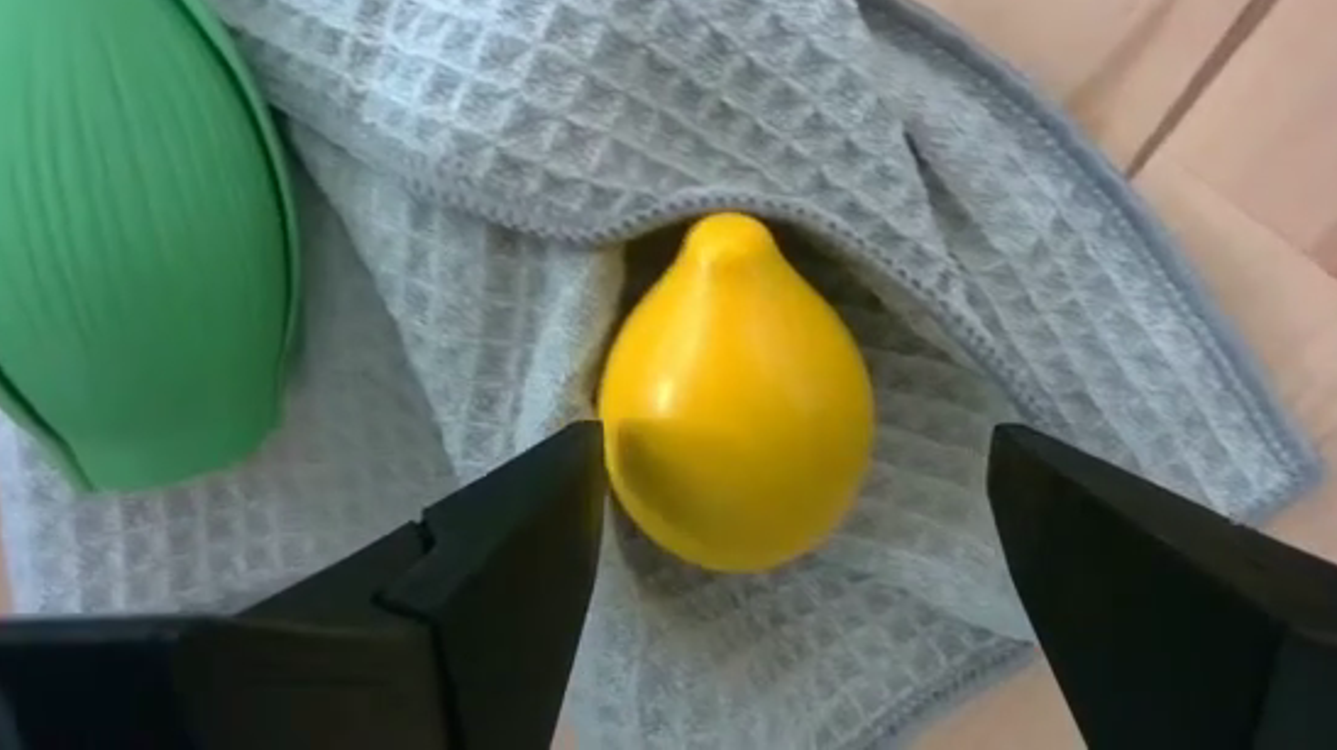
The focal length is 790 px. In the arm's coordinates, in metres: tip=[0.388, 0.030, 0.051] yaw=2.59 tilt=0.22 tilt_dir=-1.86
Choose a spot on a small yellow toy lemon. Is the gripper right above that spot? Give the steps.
Small yellow toy lemon: pixel (736, 399)
Going straight down, the gripper lands at: (799, 435)
Error right in the picture ≈ -0.009 m
Error up in the picture ≈ 0.006 m
Picture right, in the arm's axes = (cos(yaw), sin(yaw)) = (cos(2.59), sin(2.59)) = (-0.852, 0.524)
Picture up, in the arm's axes = (-sin(yaw), cos(yaw)) = (-0.524, -0.852)
Move = error right · picture right + error up · picture up = -0.009 · (-0.852, 0.524) + 0.006 · (-0.524, -0.852) = (0.005, -0.010) m
Goal = tip + move = (0.388, 0.030) + (0.005, -0.010) = (0.393, 0.020) m
Distance to move = √(0.005² + (-0.010)²) = 0.011 m
Lined up (within 0.02 m)? 0.011 < 0.02, so yes
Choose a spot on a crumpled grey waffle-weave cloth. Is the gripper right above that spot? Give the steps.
Crumpled grey waffle-weave cloth: pixel (526, 91)
Going straight down, the gripper lands at: (799, 435)
Error right in the picture ≈ -0.041 m
Error up in the picture ≈ 0.051 m
Picture right, in the arm's axes = (cos(yaw), sin(yaw)) = (cos(2.59), sin(2.59)) = (-0.852, 0.524)
Picture up, in the arm's axes = (-sin(yaw), cos(yaw)) = (-0.524, -0.852)
Move = error right · picture right + error up · picture up = -0.041 · (-0.852, 0.524) + 0.051 · (-0.524, -0.852) = (0.008, -0.065) m
Goal = tip + move = (0.388, 0.030) + (0.008, -0.065) = (0.396, -0.035) m
Distance to move = √(0.008² + (-0.065)²) = 0.065 m
Lined up (within 0.02 m)? 0.065 ≥ 0.02, so no
